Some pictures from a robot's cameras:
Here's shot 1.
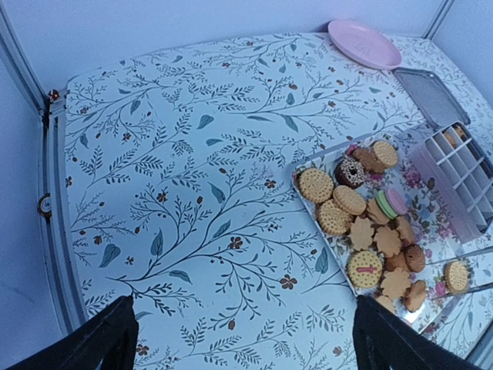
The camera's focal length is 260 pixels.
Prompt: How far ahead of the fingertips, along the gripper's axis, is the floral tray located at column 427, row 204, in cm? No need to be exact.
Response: 24

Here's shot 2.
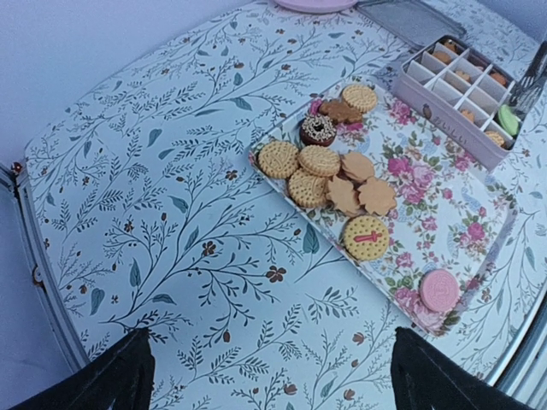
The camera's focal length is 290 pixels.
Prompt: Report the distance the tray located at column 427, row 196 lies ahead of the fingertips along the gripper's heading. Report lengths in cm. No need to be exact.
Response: 21

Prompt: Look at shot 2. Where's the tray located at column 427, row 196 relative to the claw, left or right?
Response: right

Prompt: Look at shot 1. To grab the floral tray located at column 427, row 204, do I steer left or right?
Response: right

